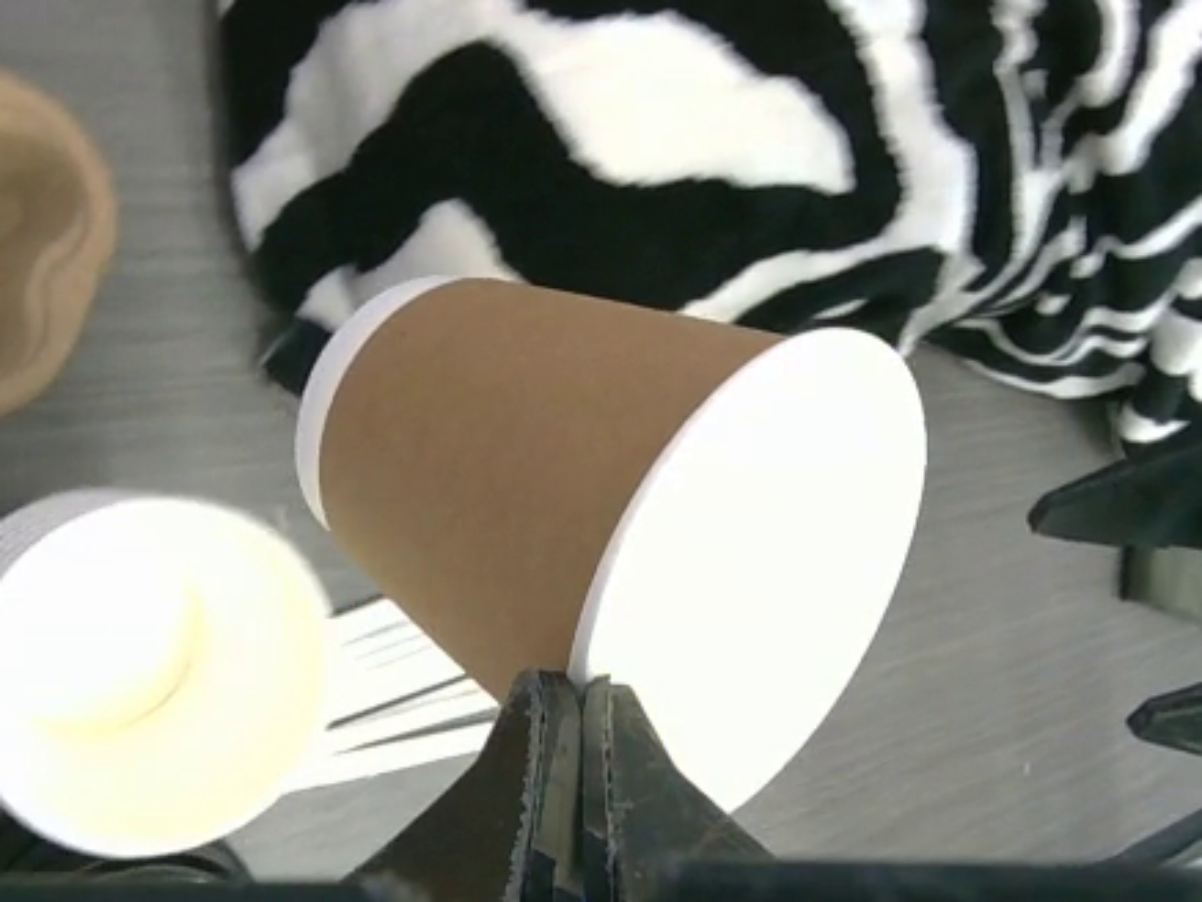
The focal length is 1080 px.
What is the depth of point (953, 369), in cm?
69.3
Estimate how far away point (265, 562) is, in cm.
28.2
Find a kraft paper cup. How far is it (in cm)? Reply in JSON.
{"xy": [667, 504], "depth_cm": 14.2}
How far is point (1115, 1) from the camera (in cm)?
44.9
